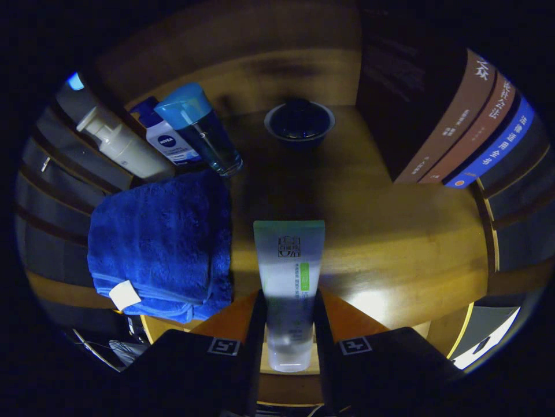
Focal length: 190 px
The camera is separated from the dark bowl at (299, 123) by 18 cm.
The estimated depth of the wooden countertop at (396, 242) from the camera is 17 cm.
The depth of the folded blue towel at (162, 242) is 14 cm.
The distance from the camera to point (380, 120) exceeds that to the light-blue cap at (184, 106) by 7 cm.
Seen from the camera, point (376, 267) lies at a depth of 16 cm.
